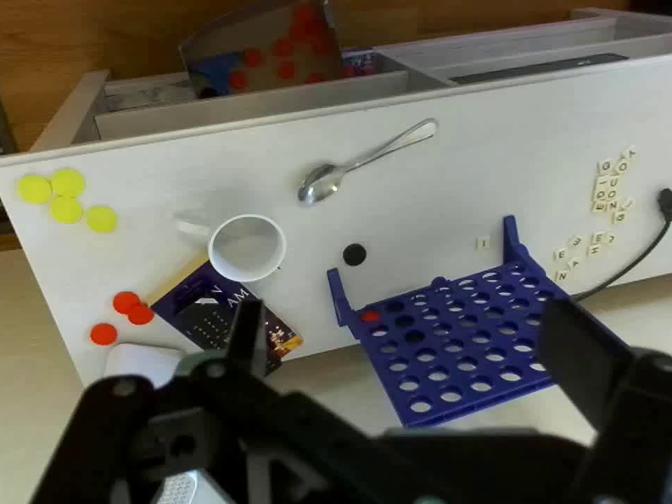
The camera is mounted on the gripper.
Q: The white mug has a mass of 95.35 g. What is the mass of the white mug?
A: 95.35 g
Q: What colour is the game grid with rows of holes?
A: The game grid is blue.
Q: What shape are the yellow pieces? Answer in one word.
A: Round
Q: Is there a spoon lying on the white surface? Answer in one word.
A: Yes
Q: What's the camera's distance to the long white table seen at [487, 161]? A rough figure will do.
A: 27 in
